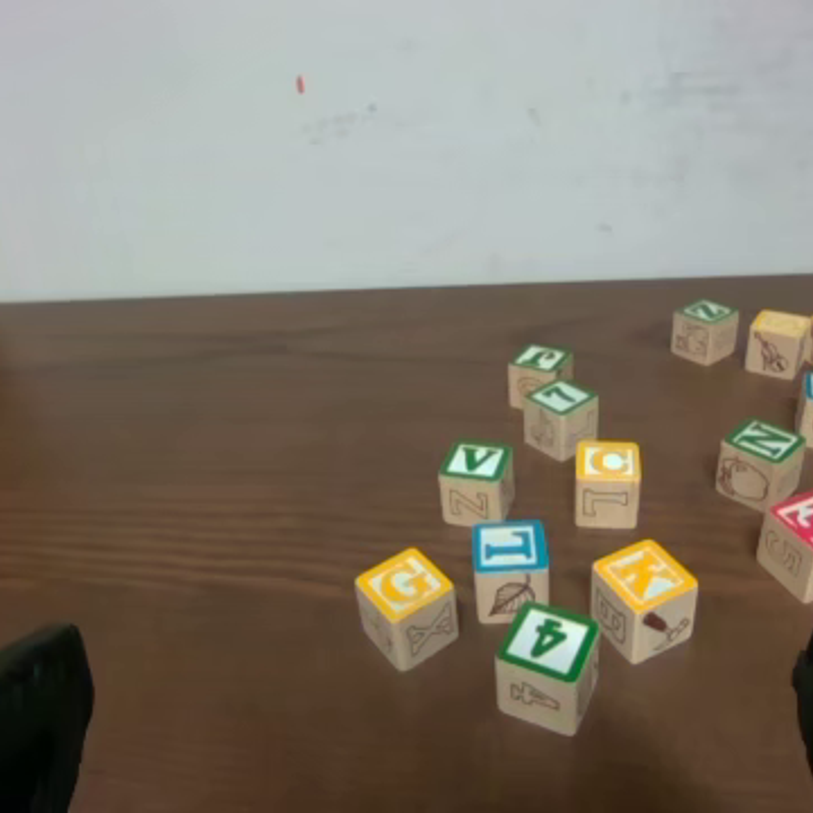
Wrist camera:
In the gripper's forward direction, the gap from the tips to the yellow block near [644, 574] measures 157 millimeters.
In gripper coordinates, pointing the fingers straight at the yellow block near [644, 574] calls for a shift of 81 millimeters to the right and 112 millimeters down.
